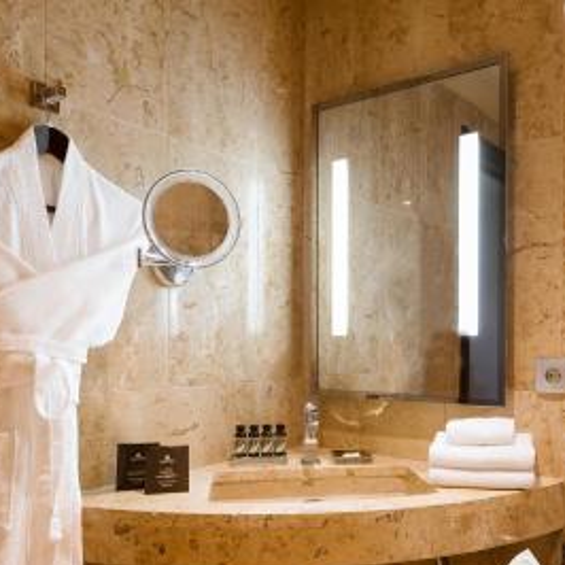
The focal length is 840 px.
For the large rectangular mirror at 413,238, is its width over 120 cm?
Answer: nope
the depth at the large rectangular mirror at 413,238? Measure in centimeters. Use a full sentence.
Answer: Relative to the camera, the large rectangular mirror at 413,238 sits at a depth of 221.2 cm.
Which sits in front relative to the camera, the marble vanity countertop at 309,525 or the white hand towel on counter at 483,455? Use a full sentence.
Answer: Looking at the marble vanity countertop at 309,525 and the white hand towel on counter at 483,455, the camera sits closer to the marble vanity countertop.
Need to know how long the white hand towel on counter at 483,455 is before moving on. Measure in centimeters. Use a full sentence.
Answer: The object referred to as the white hand towel on counter at 483,455 is roughly 23.6 cm long.
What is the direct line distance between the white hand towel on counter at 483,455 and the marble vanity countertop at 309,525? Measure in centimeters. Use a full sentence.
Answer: The direct distance between the white hand towel on counter at 483,455 and the marble vanity countertop at 309,525 works out to 46.5 cm.
